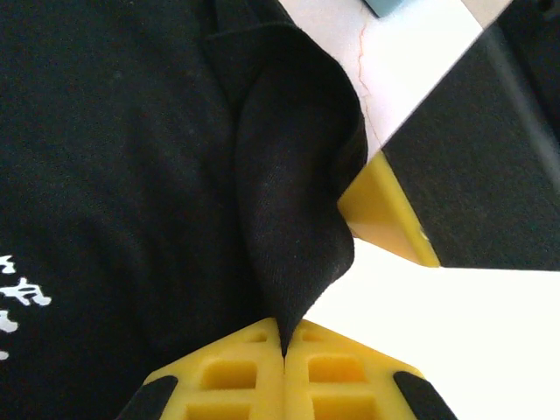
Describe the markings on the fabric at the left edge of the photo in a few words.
White printed lettering or characters
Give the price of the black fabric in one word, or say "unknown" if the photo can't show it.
Unknown
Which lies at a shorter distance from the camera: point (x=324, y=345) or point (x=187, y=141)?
point (x=324, y=345)
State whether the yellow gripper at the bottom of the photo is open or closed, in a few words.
Closed, pinching fabric
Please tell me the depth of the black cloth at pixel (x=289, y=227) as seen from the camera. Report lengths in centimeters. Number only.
11.1
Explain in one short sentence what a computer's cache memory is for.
Cache memory keeps frequently used data close to the processor so it can be accessed faster.
